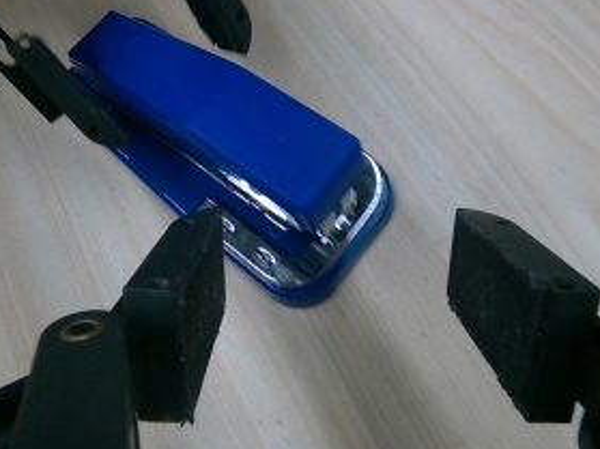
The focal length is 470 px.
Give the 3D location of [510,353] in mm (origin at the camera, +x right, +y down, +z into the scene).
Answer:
(35, 22, 78)

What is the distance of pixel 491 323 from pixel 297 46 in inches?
5.55

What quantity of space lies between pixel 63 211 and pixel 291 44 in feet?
0.36

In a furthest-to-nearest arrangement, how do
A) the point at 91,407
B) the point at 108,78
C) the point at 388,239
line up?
the point at 388,239 > the point at 108,78 > the point at 91,407

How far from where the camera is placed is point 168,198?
164 millimetres

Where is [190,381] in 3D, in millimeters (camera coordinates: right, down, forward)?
(-17, 24, 72)

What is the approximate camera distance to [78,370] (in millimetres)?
57

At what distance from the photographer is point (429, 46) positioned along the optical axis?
0.594 feet

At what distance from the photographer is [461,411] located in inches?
5.65

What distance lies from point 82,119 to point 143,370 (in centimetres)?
9.0

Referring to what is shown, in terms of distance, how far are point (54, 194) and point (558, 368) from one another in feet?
0.57

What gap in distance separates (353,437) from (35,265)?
12.8 cm

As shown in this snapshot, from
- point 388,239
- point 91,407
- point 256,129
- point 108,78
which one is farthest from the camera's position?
point 388,239

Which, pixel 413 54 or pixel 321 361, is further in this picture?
pixel 413 54

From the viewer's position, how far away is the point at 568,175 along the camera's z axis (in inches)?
6.34

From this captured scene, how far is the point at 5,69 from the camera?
0.12 m

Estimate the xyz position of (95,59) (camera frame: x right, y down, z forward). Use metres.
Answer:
(-0.063, -0.051, 0.142)

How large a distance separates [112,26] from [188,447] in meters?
0.14

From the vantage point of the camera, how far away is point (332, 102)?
0.584 feet

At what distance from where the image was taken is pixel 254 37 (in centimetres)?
19.0

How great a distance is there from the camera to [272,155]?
0.11 meters

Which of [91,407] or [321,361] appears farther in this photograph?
[321,361]

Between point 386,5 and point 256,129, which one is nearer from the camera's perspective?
point 256,129
